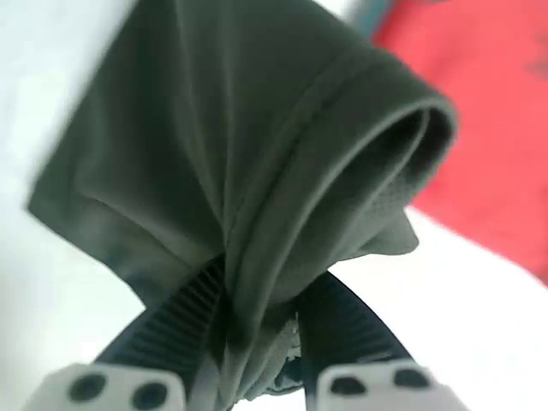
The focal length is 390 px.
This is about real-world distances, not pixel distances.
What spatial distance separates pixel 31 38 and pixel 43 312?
0.156m

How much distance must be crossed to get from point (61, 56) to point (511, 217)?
0.248 m

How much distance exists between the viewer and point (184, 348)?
3.40 inches

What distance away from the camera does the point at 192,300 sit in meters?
0.103

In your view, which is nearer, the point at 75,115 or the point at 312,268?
the point at 312,268

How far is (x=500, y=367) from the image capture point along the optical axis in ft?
0.877

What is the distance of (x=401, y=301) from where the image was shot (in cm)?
24.8

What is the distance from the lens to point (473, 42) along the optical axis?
0.566ft

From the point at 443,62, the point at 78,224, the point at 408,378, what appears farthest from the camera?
the point at 78,224

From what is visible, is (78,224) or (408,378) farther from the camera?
(78,224)

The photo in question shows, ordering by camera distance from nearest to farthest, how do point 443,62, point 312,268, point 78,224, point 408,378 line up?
point 408,378 < point 312,268 < point 443,62 < point 78,224

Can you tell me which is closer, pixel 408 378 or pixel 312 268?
pixel 408 378

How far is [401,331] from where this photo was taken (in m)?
0.254

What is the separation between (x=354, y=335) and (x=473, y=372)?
22.6cm

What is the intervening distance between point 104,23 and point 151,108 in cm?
5.1

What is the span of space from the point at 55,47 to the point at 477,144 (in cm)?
21.8

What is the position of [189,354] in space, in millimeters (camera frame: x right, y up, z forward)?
(-20, -33, 85)

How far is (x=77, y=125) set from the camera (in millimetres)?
204

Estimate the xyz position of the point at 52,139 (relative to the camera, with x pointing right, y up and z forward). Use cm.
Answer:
(-12.4, 3.5, 20.9)

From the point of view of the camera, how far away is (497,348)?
0.861 ft

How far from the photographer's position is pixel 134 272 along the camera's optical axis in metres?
0.217

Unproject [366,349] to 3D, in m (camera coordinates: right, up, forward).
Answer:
(0.018, -0.032, 0.086)
